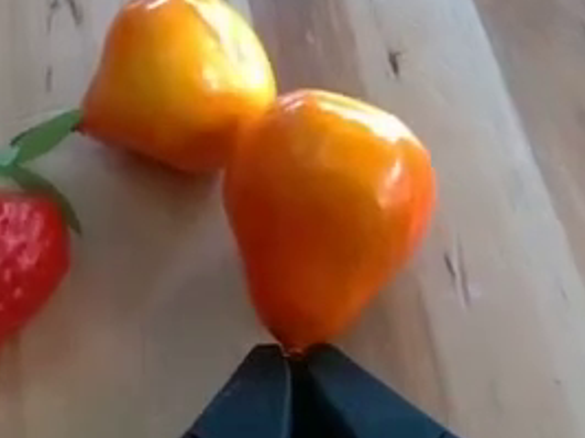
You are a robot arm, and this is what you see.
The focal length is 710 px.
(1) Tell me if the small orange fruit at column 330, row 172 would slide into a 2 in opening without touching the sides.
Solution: Yes
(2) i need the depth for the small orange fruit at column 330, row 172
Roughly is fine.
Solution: 9 cm
